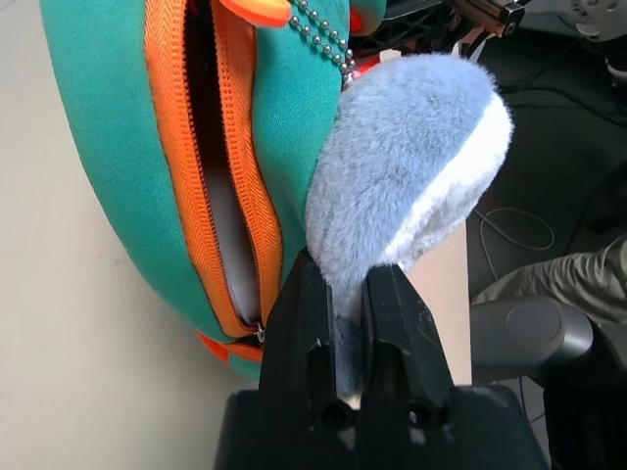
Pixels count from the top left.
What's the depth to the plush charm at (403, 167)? 9.5 centimeters.
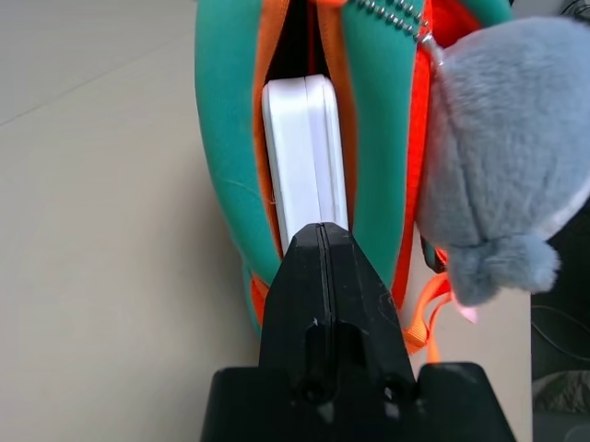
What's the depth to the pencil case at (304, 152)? 14.1 centimeters.
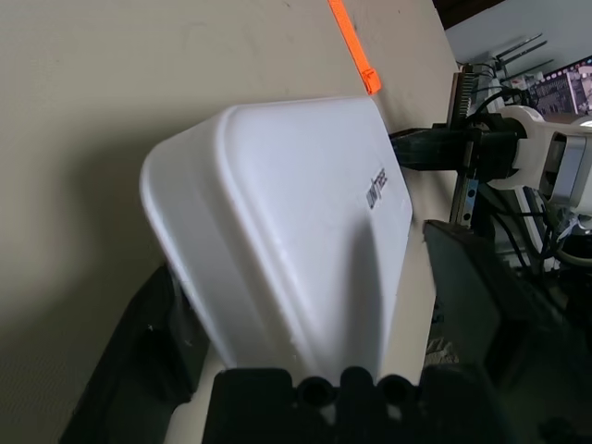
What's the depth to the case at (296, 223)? 9.4 centimeters.
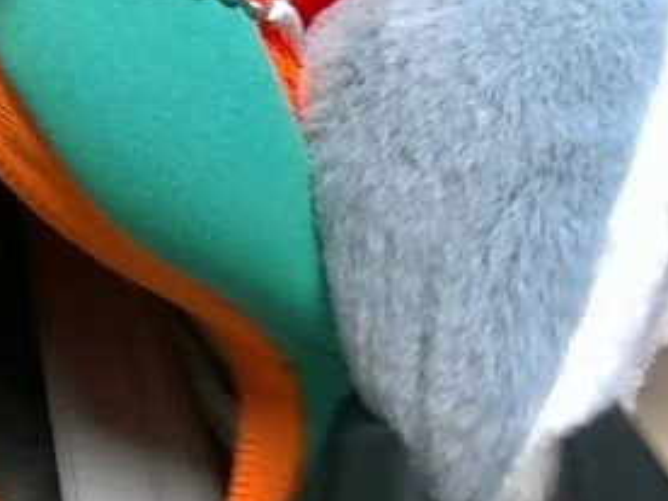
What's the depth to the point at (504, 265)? 8.9 centimeters.
